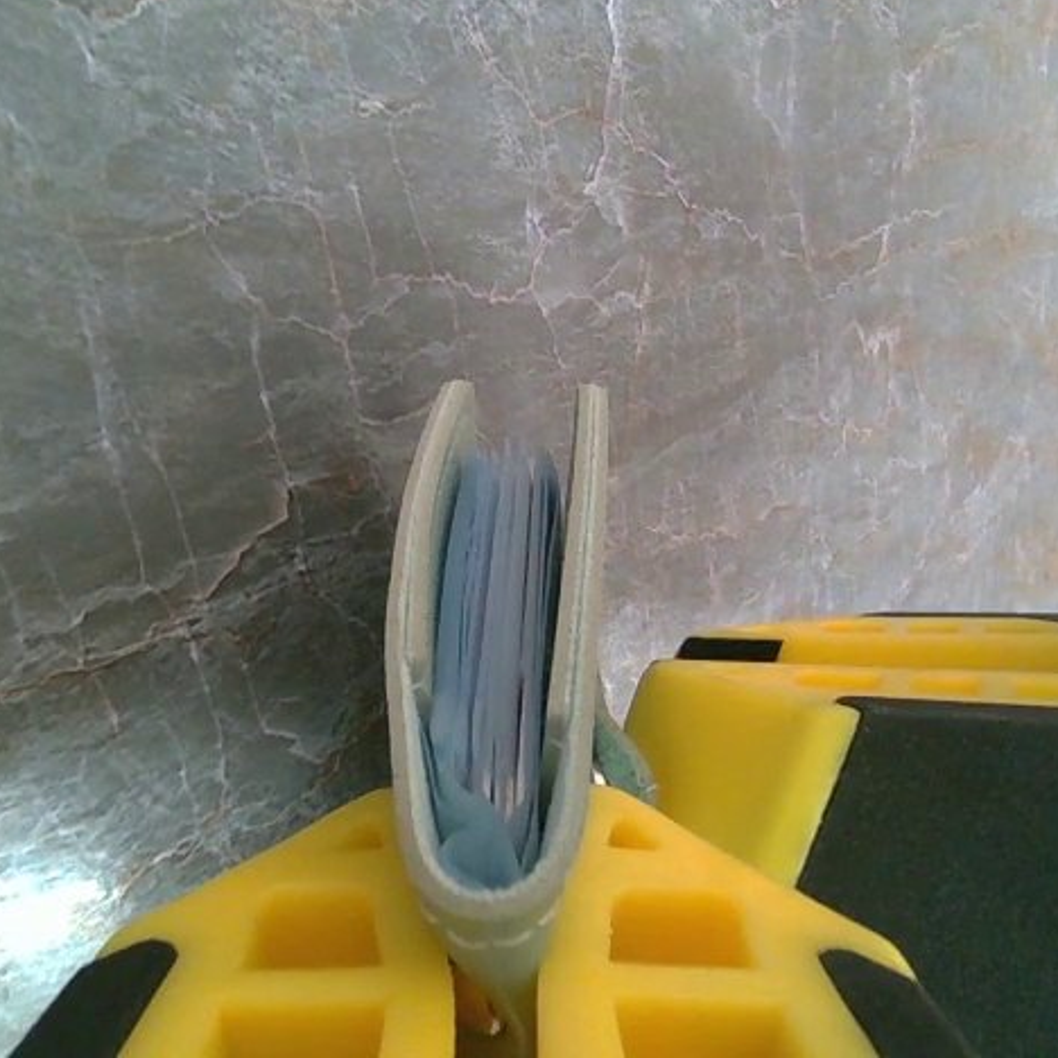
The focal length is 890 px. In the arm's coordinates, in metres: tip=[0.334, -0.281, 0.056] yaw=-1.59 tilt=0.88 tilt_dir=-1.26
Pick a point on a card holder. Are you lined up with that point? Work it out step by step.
Card holder: pixel (498, 654)
Spot straight below the gripper: (257, 732)
Error right in the picture ≈ -0.005 m (measured in the arm's xy plane; from this camera angle, the point appears right of the landing spot)
Error up in the picture ≈ 0.025 m
Picture right, in the arm's axes = (cos(yaw), sin(yaw)) = (cos(-1.59), sin(-1.59)) = (-0.019, -1.000)
Picture up, in the arm's axes = (-sin(yaw), cos(yaw)) = (1.000, -0.019)
Move = error right × picture right + error up × picture up = -0.005 × (-0.019, -1.000) + 0.025 × (1.000, -0.019) = (0.025, 0.005) m
Target = tip + move = (0.334, -0.281) + (0.025, 0.005) = (0.359, -0.276) m
Length of the move = √(0.025² + 0.005²) = 0.025 m
Lined up (within 0.02 m)? 0.025 ≥ 0.02, so no
